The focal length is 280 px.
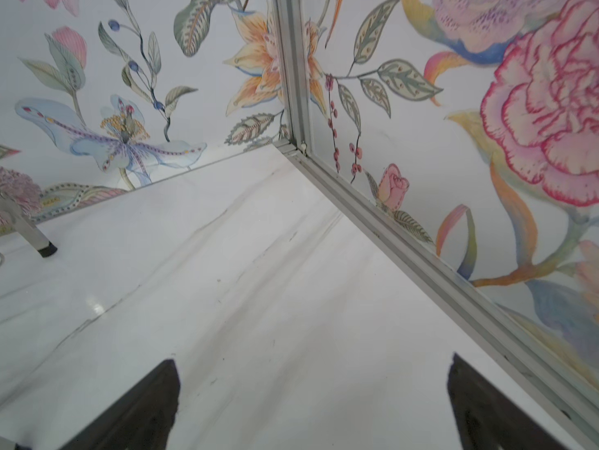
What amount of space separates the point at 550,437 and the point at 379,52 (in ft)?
1.103

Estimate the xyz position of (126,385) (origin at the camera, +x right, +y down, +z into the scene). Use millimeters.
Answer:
(-137, 119, 227)

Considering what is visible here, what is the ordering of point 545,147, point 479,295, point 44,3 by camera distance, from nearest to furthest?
1. point 545,147
2. point 479,295
3. point 44,3

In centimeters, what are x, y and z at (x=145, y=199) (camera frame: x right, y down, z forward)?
(-22.8, -3.6, 41.8)

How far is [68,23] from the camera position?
14.06 inches

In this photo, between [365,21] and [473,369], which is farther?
[365,21]

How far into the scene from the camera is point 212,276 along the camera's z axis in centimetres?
29.7

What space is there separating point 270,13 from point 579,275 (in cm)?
49.5

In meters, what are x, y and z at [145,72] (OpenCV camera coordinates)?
(-0.231, -0.215, 0.419)

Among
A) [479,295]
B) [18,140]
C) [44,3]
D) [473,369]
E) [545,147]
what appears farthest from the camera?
[18,140]

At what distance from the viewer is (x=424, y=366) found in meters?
0.209

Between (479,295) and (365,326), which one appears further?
(479,295)

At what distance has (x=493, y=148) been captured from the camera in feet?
0.746

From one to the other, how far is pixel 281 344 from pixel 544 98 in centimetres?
26.3

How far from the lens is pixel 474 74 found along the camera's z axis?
0.220 metres

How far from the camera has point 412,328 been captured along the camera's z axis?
23.0 centimetres

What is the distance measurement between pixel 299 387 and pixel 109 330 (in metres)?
0.186

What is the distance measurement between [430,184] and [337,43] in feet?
0.721

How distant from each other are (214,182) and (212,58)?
189mm

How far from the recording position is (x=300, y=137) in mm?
540

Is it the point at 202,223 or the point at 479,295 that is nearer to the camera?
the point at 479,295

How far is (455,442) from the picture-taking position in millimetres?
175

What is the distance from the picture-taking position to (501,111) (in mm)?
212
